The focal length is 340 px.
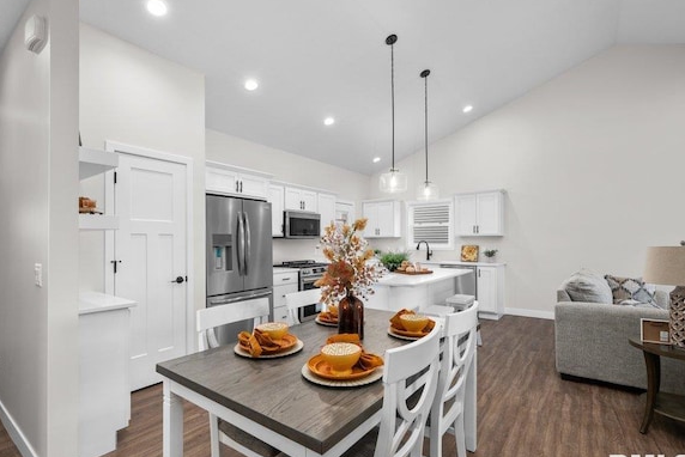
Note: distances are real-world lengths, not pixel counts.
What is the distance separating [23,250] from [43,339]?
0.67 metres

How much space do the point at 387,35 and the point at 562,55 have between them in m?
3.05

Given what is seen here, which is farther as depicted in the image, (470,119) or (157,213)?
(470,119)

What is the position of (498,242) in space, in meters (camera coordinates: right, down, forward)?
(2.76, 0.25, 6.11)

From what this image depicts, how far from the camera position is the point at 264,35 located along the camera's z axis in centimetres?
342

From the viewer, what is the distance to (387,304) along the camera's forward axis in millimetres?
3382

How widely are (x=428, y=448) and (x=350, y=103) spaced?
4.27m

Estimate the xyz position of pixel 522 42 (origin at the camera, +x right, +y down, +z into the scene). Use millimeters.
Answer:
(2329, -2402, 4539)

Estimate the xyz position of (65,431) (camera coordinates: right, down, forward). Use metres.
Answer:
(-1.46, 1.07, 1.78)

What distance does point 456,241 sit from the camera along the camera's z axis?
651cm

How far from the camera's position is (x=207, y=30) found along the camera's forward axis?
125 inches

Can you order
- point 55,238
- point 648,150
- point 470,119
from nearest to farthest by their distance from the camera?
point 55,238, point 648,150, point 470,119

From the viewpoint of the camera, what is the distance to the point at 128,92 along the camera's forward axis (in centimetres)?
303

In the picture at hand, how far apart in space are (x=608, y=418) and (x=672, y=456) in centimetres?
45

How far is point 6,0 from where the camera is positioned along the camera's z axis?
7.08ft

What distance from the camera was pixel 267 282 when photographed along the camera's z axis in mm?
4078

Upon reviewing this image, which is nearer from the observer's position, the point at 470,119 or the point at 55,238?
the point at 55,238

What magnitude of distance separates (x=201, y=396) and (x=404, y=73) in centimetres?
447

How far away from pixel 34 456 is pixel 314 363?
182 cm

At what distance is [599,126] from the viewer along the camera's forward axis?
539 cm

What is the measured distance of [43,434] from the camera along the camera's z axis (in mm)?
1777

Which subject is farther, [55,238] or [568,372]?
[568,372]

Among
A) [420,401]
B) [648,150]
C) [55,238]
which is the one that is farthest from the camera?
[648,150]
